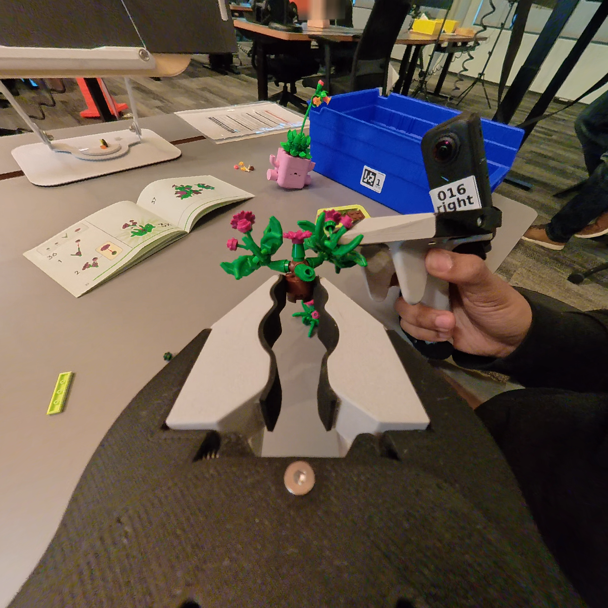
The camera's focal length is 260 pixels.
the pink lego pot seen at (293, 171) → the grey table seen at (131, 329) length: 12 inches
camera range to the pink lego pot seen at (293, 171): 16 inches
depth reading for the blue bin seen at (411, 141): 13 inches
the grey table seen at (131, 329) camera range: 9 inches
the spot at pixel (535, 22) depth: 160 inches
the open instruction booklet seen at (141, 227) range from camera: 12 inches
